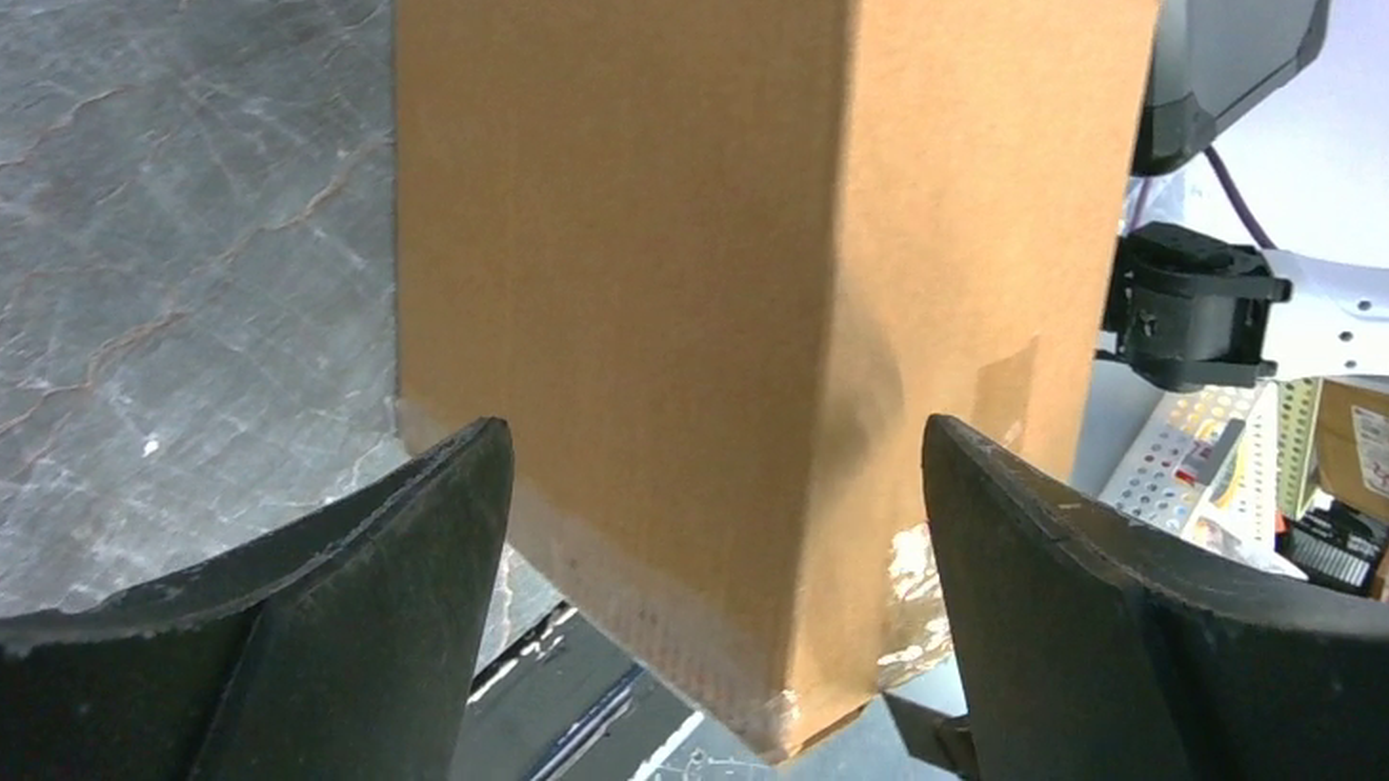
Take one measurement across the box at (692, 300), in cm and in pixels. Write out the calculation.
Physical span ~ 21.3 cm
Opposite edges: (398, 245), (1088, 376)
Apparent span = sqrt((1088 - 398)**2 + (376 - 245)**2) = 702 px
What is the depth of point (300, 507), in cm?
27.9
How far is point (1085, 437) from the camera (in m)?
0.705
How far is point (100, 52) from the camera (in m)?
0.216
